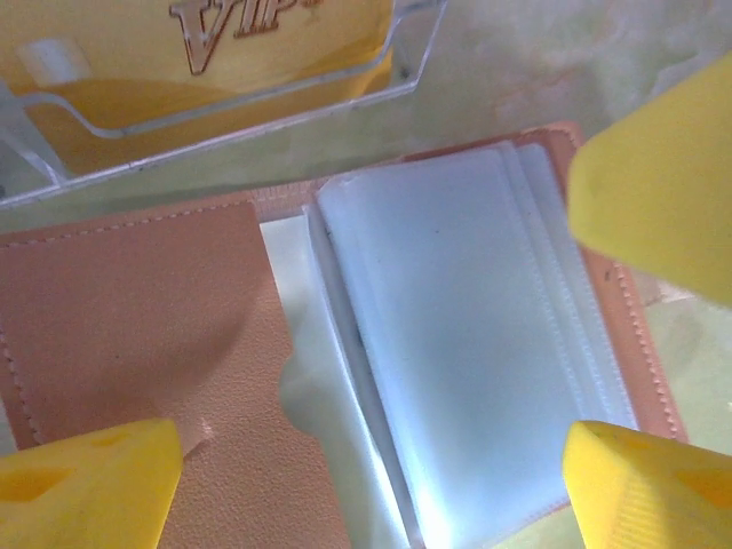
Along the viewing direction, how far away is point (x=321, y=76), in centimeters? Close to 11.6 centimeters.
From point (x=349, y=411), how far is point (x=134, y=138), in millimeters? I'd say 85 millimeters.
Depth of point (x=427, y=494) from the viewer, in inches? 4.4 inches from the camera.
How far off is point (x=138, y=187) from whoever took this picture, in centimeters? 11.4 centimeters, roughly.
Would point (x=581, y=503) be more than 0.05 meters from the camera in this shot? Yes.
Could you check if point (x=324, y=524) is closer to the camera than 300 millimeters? Yes.
